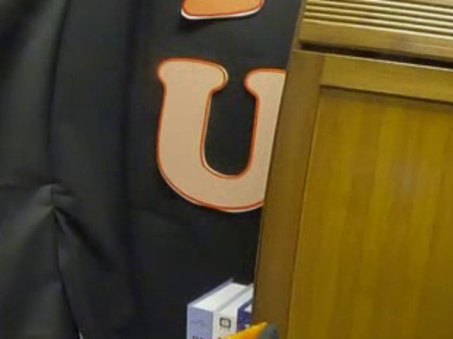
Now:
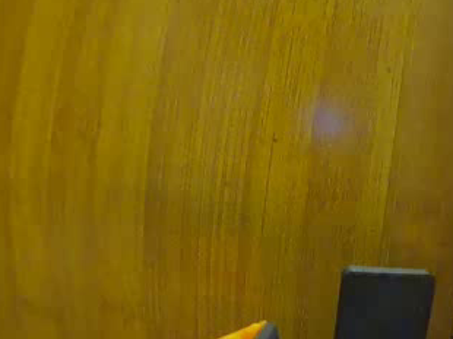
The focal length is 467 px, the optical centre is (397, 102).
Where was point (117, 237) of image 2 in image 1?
[415, 250]
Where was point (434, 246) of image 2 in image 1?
out of view
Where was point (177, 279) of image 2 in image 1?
[439, 267]
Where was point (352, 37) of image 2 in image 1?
out of view
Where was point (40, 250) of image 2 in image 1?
[373, 258]
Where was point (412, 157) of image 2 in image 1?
out of view
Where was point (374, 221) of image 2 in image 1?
out of view
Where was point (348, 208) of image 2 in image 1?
out of view
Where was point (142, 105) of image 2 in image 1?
[433, 195]
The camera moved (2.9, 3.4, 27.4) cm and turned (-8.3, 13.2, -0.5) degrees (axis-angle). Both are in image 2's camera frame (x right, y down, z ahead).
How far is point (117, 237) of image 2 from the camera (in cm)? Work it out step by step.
Same point in image 1: (415, 250)
Lens distortion: too large to triangulate
Depth by eye ≈ 15.5 cm
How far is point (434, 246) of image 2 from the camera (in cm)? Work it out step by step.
Same point in image 1: out of view, so can't triangulate
Depth by eye ≈ 18.9 cm
